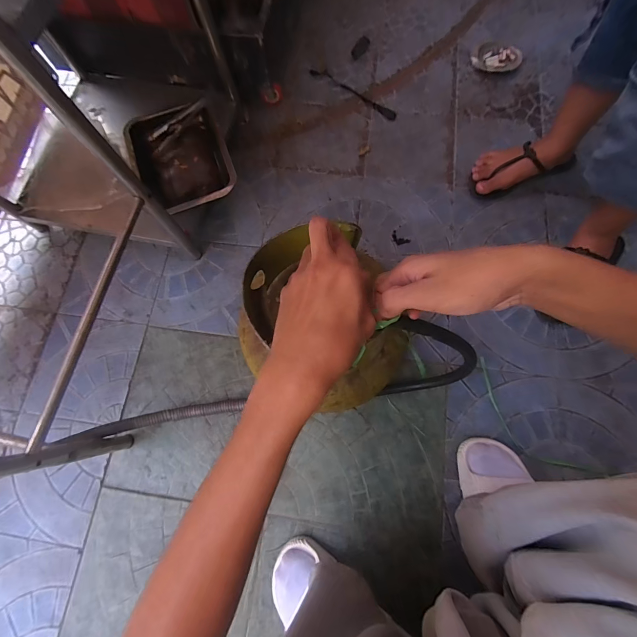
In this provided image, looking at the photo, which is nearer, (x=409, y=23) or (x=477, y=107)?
(x=477, y=107)

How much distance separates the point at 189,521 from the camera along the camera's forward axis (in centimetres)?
22.4

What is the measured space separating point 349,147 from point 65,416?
2.643 ft

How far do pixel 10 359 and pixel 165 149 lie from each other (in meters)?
0.52

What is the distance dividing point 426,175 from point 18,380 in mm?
938

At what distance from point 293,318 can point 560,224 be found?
689mm

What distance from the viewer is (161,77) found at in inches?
28.48

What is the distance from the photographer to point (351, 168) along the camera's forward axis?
0.73 meters

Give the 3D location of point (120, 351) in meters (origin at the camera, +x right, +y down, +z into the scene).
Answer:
(-0.391, 0.065, 0.636)

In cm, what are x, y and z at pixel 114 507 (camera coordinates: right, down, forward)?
(-35.4, 32.9, 56.0)

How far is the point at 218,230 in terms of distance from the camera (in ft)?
2.29

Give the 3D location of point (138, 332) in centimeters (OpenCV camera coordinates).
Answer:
(-36.2, 2.8, 64.8)

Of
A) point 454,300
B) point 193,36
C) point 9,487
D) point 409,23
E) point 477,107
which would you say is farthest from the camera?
point 409,23

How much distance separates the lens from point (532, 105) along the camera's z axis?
73.8 centimetres

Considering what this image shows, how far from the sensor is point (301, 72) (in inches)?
31.53

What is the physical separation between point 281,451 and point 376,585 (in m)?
0.47

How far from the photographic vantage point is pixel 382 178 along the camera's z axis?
717 mm

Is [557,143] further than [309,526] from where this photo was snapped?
Yes

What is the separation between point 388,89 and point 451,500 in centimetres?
88.4

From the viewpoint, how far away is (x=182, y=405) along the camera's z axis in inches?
23.73

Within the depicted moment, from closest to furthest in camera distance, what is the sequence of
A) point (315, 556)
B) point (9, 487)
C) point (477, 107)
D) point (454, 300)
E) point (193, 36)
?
point (454, 300) → point (315, 556) → point (9, 487) → point (193, 36) → point (477, 107)

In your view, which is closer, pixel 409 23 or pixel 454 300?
pixel 454 300

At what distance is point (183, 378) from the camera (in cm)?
61.6
